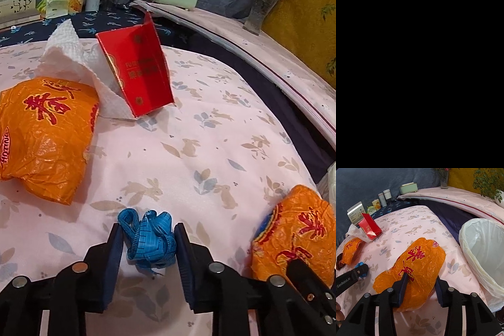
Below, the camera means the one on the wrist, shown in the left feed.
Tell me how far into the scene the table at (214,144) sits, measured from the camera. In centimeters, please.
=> I'd estimate 20.3 cm.
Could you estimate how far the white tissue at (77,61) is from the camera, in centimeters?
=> The camera is 11.7 cm from the white tissue at (77,61).
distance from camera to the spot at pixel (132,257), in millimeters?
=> 103 mm.
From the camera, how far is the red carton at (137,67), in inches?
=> That's 6.9 in.
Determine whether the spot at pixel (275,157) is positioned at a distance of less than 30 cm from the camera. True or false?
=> True.
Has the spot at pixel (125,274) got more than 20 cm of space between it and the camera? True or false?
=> False.
